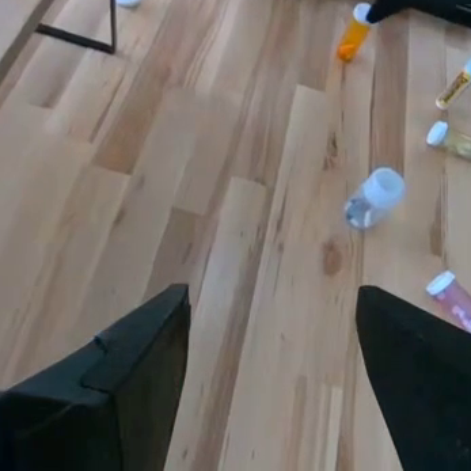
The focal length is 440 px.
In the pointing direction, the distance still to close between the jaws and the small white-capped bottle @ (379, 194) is 27.2 centimeters.
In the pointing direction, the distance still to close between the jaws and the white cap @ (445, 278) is 26.6 centimeters.
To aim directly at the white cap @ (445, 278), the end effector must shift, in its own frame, down.
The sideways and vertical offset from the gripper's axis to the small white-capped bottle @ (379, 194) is 10.8 centimeters to the right and 4.5 centimeters down.
